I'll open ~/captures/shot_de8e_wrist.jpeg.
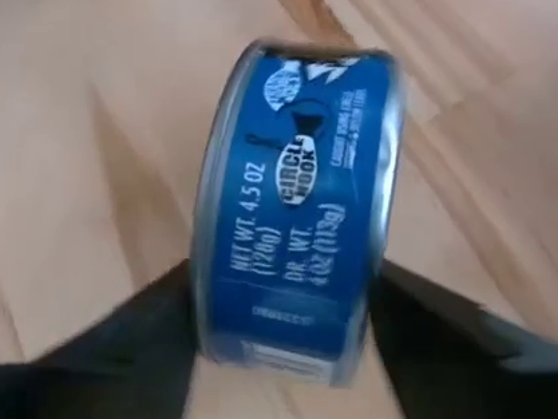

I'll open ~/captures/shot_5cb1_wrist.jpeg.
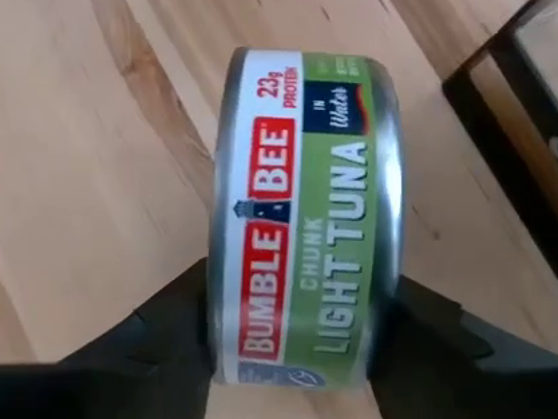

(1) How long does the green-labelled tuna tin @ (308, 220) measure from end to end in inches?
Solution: 2.7 in.
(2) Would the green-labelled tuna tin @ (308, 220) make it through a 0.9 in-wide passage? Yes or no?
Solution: No.
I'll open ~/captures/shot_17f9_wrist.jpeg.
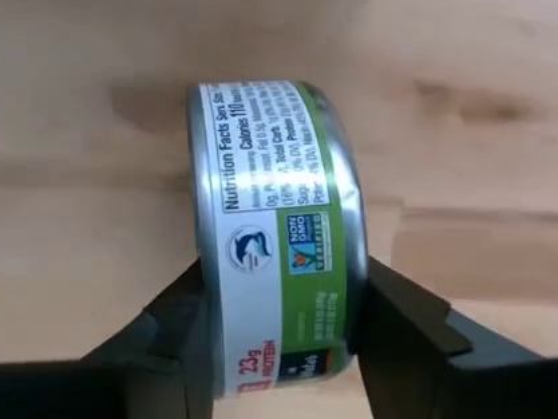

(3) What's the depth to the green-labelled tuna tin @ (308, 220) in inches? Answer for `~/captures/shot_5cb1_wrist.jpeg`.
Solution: 3.0 in.
